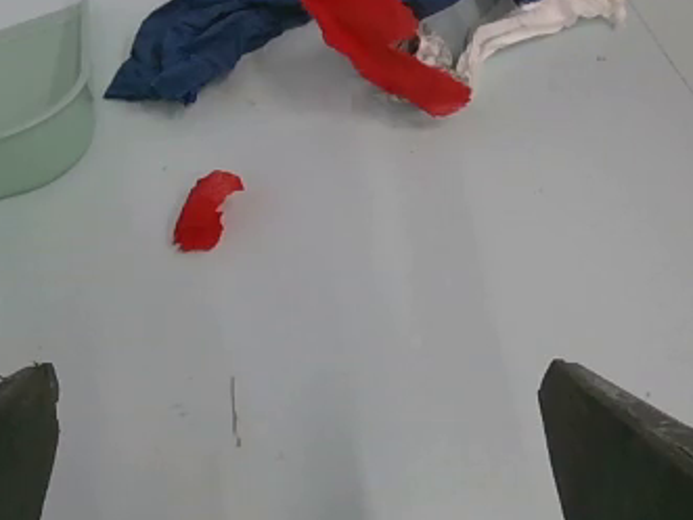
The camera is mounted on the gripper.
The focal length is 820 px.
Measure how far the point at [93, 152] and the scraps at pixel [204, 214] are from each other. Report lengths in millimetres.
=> approx. 72mm
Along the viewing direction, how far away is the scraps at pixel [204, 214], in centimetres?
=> approx. 29.9cm
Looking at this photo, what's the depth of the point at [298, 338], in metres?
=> approx. 0.272m
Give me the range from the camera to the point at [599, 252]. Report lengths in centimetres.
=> approx. 28.5cm
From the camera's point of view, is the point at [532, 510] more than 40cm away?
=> no
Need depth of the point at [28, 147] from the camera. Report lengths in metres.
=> approx. 0.311m
